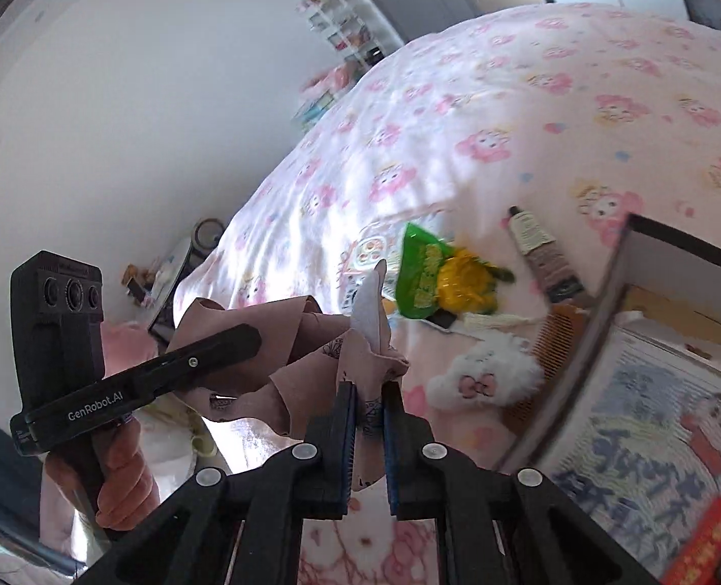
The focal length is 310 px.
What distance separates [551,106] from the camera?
0.359 m

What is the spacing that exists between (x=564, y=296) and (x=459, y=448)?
0.170 metres

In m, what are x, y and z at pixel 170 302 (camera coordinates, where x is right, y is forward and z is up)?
(-0.889, 1.278, -0.034)

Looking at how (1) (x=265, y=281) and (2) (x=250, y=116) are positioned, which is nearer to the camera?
(1) (x=265, y=281)

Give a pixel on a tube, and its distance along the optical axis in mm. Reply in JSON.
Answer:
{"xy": [544, 256], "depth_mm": 274}

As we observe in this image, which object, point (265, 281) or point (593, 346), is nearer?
point (593, 346)

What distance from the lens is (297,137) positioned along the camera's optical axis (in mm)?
1928

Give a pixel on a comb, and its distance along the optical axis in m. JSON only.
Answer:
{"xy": [560, 333], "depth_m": 0.232}

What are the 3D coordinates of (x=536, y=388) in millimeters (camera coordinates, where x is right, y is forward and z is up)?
(134, 203, -72)

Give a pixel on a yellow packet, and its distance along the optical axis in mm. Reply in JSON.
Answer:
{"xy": [466, 282], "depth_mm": 309}

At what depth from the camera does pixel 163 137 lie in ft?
4.874

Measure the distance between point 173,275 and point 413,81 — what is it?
1.347m

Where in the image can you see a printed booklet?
[651, 419]

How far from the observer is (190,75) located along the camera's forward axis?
55.84 inches

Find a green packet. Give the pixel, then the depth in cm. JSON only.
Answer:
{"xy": [420, 272], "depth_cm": 34.7}

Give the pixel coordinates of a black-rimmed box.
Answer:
(702, 249)

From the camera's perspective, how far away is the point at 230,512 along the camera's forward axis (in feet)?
0.204

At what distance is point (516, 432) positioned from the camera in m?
0.214

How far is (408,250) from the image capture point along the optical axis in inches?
13.84

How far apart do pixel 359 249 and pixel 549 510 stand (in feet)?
1.346

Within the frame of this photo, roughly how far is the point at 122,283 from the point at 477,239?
77.20 inches

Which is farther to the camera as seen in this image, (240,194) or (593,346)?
(240,194)

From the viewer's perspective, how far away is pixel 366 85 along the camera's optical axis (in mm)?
853
